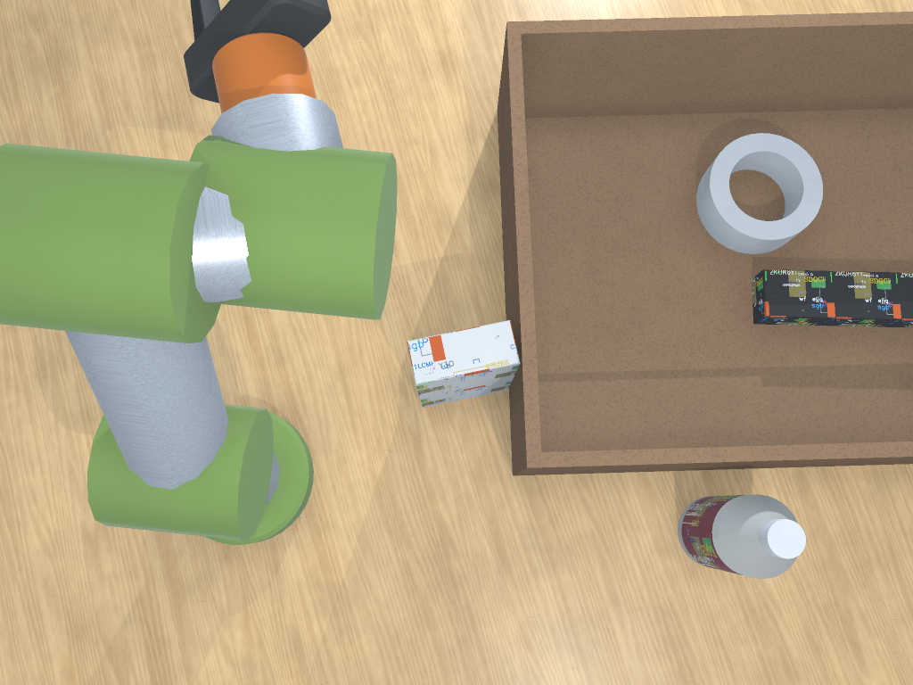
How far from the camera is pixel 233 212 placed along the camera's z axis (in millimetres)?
457

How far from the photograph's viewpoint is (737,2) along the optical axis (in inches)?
37.21

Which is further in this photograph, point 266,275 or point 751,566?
point 751,566

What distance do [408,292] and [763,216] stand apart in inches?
15.34

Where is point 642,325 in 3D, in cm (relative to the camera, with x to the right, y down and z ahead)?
(19.4, -1.7, 86.8)

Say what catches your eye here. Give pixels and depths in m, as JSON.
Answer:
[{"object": "box", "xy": [464, 363], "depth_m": 0.696}, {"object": "bottle", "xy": [741, 534], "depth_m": 0.681}]

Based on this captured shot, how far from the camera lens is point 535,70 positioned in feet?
2.667

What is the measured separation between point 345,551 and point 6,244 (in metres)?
0.495

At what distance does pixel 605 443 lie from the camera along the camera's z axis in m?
0.844

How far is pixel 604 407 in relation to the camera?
0.852m

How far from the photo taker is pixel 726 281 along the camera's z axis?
2.881ft

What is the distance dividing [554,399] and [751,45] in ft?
1.272

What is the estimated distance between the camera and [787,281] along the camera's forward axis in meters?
0.840

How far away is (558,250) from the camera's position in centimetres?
88.4

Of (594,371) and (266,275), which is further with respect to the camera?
(594,371)

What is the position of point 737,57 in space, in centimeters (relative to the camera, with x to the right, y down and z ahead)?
(27.1, -27.5, 80.1)

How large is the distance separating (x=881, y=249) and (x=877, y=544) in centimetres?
30.8

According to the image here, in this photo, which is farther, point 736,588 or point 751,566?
point 736,588
